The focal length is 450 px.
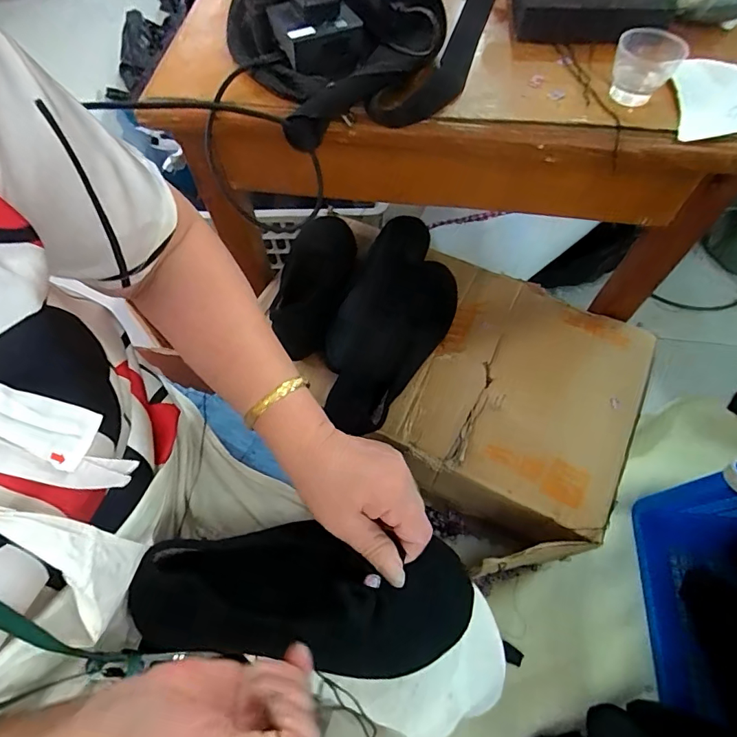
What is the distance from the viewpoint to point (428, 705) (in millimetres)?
331

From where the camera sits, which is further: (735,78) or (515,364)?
(515,364)

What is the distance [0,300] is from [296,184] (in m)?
0.376

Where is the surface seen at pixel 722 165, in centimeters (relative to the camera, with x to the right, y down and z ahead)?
(33.3, -19.1, 42.6)

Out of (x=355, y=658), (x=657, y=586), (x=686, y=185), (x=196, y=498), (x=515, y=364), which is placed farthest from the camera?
(x=657, y=586)

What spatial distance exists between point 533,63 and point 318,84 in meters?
0.215

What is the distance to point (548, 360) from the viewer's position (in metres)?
0.611

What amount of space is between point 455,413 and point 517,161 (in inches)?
11.96

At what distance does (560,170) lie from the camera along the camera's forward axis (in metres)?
0.434

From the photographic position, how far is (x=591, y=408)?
1.920 feet

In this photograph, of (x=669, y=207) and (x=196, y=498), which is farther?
(x=669, y=207)

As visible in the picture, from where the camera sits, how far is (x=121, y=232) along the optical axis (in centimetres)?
26.1

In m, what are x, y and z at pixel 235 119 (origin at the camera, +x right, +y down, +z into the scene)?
(-0.124, -0.232, 0.423)

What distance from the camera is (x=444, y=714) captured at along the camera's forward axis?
0.330m

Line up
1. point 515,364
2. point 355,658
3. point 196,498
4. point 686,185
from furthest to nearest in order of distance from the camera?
point 515,364
point 686,185
point 196,498
point 355,658

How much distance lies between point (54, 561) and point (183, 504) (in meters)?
0.185

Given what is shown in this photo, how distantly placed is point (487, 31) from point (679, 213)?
283 millimetres

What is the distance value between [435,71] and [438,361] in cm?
32.8

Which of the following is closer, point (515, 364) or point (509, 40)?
point (509, 40)

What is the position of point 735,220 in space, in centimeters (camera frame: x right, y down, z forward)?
(78.0, -31.5, 96.4)

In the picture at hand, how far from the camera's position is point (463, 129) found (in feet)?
1.367

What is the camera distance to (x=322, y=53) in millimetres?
422

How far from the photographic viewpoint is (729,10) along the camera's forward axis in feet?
1.542
